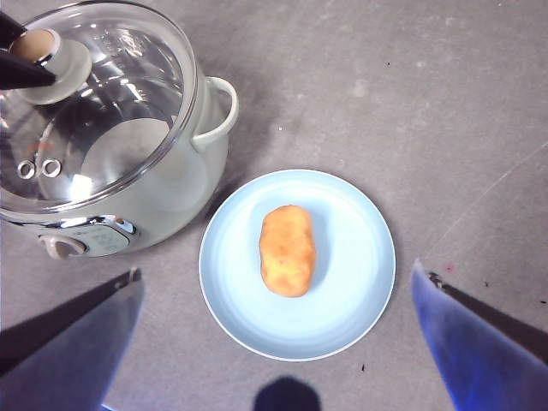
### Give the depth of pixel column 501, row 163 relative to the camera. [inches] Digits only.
17.2

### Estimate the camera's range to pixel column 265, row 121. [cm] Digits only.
49.6

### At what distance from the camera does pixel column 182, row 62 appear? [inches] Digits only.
14.5

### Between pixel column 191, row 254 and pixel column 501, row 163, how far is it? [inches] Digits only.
14.3

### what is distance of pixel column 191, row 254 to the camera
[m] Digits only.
0.434

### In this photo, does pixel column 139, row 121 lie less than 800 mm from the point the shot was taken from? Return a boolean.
True

